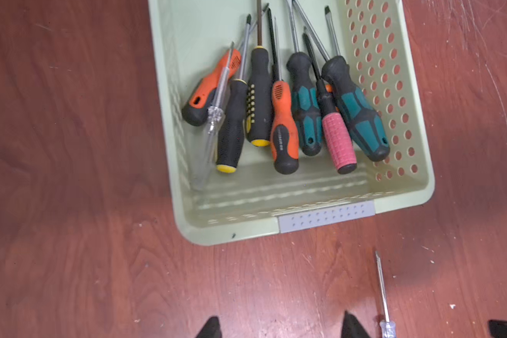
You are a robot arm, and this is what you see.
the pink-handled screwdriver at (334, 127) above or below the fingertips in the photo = above
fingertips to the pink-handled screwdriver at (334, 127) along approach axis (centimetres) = 18.2
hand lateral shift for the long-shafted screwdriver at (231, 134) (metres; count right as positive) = -0.049
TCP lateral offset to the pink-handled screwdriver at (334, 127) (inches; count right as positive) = +1.9
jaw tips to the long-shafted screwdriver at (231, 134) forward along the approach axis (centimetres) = 16.7
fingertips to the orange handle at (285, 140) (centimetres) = 15.9
